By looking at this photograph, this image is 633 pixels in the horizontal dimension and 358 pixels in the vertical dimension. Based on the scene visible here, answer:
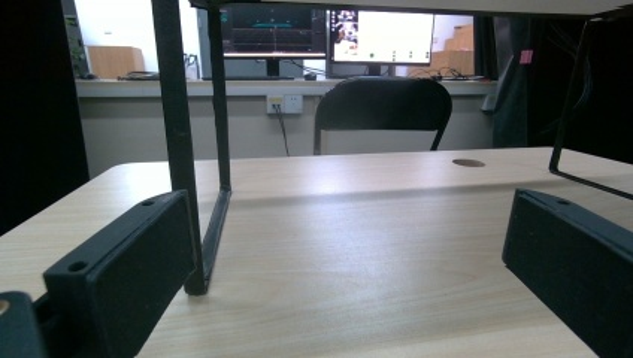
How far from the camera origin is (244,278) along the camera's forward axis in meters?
0.246

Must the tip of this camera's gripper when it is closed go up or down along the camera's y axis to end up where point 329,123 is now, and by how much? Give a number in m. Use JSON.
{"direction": "up", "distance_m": 0.194}

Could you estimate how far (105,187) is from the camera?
1.451ft

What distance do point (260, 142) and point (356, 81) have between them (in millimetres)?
711

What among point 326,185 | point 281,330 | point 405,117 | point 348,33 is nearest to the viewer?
point 281,330

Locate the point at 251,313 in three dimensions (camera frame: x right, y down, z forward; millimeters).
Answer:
(-41, 86, 207)

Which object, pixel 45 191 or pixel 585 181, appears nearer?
pixel 585 181

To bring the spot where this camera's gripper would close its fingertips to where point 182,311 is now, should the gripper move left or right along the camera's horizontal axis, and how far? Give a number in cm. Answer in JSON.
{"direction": "left", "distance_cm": 9.6}

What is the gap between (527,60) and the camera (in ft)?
4.362

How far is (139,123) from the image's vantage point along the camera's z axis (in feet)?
4.736

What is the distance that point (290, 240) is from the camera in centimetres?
30.1

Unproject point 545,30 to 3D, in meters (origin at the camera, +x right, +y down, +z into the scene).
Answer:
(0.926, -0.602, 1.301)

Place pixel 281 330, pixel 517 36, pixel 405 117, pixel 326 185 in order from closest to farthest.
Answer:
pixel 281 330 < pixel 326 185 < pixel 405 117 < pixel 517 36

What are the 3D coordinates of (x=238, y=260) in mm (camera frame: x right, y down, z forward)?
(-65, 67, 269)

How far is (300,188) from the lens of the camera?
42.8cm

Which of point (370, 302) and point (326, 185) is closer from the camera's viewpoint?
point (370, 302)

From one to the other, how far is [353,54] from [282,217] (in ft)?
5.522

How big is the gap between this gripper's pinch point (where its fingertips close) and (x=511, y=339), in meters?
0.152

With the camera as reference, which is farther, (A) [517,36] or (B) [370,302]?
(A) [517,36]

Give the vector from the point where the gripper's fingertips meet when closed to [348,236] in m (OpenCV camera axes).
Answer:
(0.021, 0.046, 0.194)

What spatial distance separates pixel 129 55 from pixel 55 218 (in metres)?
3.431

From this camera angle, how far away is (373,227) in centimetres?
32.3

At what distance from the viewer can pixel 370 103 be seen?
1029mm

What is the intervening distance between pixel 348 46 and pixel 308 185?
1.588 meters

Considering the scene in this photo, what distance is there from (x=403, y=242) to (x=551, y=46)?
4.856 feet

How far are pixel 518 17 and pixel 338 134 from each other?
3.912 feet

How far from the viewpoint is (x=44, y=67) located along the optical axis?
1050mm
